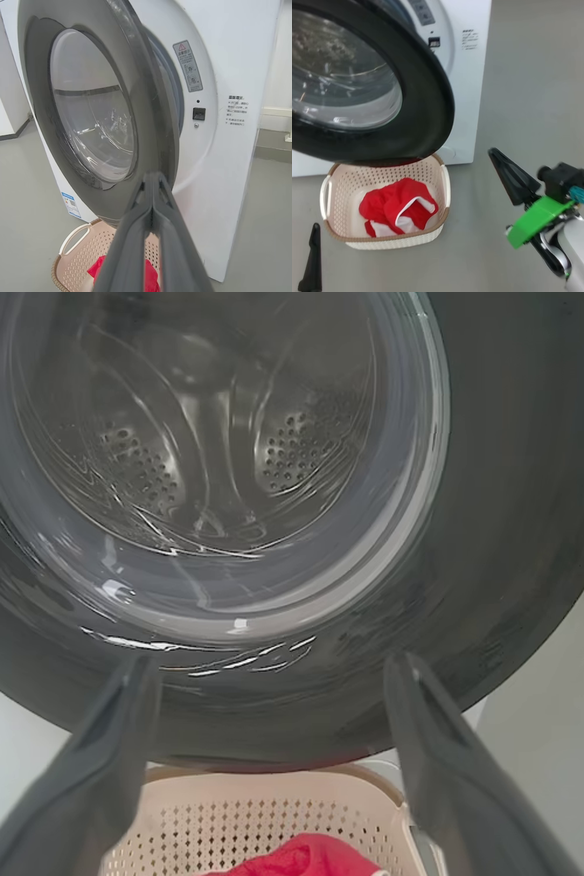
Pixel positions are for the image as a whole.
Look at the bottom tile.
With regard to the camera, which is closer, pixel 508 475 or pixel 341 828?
pixel 508 475

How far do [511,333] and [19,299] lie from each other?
12.03 inches

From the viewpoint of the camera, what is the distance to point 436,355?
400 mm

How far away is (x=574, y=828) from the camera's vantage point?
2.430ft

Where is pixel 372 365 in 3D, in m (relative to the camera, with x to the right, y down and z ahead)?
(0.058, -0.156, 0.421)

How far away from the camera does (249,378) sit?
0.429m

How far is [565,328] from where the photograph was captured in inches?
13.97

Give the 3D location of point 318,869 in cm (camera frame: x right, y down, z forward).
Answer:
(2.1, 21.9, 42.3)

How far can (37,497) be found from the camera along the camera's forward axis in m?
0.398

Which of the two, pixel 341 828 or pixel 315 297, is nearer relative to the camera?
pixel 315 297

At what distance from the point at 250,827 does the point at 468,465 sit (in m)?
0.404

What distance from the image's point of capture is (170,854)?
0.549 m

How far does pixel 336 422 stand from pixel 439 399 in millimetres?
76

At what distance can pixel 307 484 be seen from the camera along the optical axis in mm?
463

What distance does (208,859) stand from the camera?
565mm

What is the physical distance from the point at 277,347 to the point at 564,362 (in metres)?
0.191

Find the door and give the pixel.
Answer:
[225,464]
